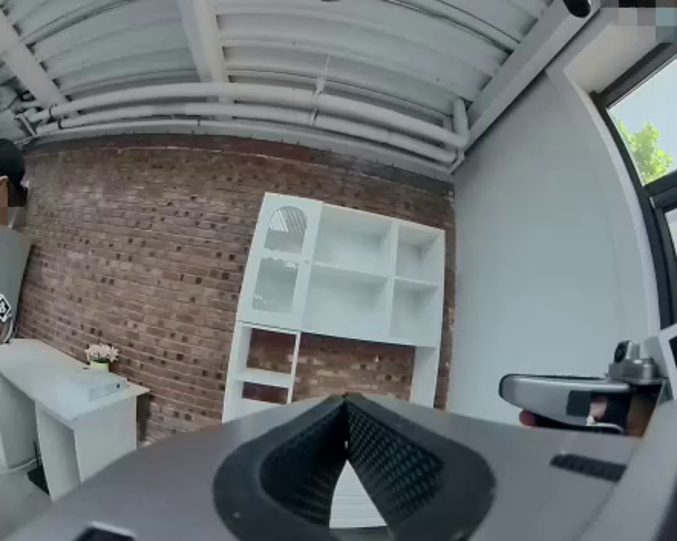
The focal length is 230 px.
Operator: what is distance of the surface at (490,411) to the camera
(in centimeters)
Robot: Close to 102.3 centimeters.
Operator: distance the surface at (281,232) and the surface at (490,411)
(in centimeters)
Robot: Around 147.4 centimeters.
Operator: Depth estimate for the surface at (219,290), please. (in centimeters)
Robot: Estimated at 125.7 centimeters.
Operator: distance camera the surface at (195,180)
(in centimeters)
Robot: 137.5 centimeters or so.
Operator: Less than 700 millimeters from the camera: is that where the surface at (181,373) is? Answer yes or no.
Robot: no
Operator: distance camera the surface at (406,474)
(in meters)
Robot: Its depth is about 0.065 meters.
